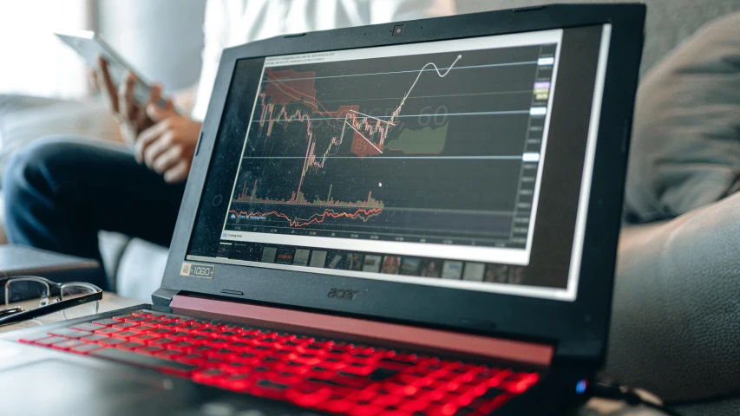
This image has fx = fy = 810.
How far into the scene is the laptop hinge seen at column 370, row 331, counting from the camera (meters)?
roughly 0.613 m
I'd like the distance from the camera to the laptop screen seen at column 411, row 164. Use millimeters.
roughly 643 mm
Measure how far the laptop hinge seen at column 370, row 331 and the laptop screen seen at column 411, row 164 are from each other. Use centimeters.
roughly 13.7 cm
